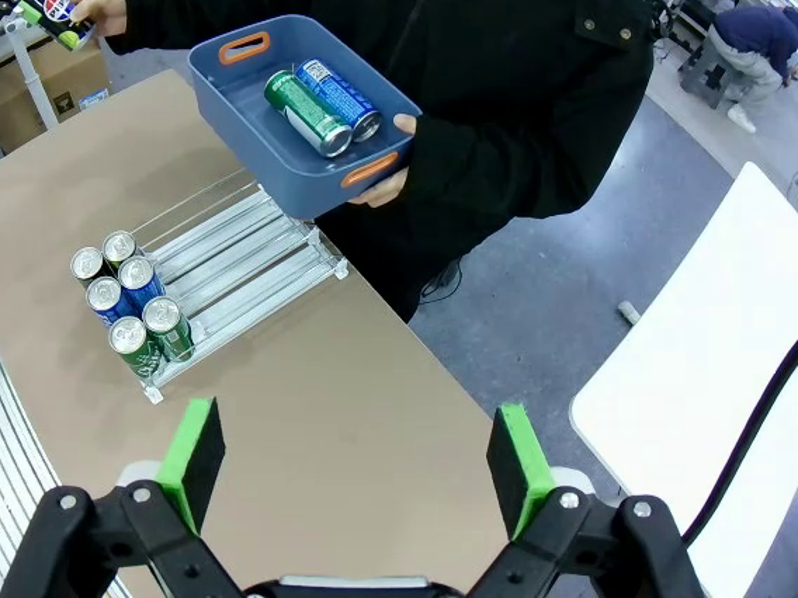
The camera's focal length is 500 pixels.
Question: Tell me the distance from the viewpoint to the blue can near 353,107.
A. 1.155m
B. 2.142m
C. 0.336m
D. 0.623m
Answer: D. 0.623m

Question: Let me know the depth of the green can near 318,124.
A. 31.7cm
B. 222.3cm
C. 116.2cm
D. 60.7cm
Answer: D. 60.7cm

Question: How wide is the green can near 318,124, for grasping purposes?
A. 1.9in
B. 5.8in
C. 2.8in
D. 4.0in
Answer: A. 1.9in

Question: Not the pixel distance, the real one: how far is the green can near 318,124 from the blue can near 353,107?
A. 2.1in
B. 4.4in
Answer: A. 2.1in

